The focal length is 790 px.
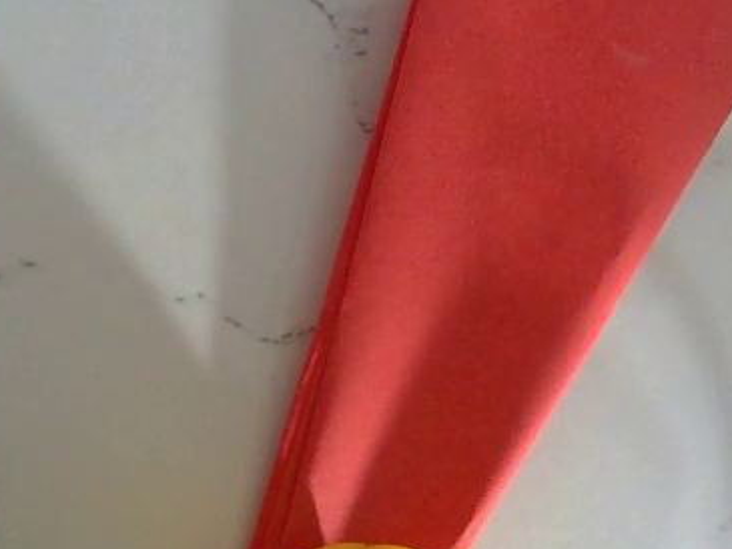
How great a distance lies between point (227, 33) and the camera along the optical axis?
0.085m

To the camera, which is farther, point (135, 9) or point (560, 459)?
point (560, 459)

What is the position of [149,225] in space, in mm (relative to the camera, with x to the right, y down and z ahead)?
(-22, -5, 79)

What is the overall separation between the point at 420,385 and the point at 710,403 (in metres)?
0.075

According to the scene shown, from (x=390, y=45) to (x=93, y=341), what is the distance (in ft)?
0.167

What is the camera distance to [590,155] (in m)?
0.115

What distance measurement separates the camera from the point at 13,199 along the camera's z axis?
0.071 meters

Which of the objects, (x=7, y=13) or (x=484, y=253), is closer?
(x=7, y=13)

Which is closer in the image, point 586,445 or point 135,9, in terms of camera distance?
point 135,9

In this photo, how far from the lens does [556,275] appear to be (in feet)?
0.367

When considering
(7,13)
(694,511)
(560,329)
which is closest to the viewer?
(7,13)

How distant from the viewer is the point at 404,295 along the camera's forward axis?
3.80 inches

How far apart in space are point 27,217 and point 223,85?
2.5 cm

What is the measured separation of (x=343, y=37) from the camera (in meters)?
0.094

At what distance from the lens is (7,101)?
7.1 cm

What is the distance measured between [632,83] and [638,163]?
0.012 m

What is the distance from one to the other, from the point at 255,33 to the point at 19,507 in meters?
0.054

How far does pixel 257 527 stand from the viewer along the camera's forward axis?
0.278 ft

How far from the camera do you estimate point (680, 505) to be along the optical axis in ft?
0.453

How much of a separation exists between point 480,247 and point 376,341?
0.79 inches

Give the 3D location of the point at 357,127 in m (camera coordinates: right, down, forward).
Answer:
(-0.001, -0.017, 0.095)

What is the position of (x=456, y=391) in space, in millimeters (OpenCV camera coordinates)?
(12, 15, 101)

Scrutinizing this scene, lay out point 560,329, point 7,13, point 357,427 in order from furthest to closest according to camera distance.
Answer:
point 560,329, point 357,427, point 7,13
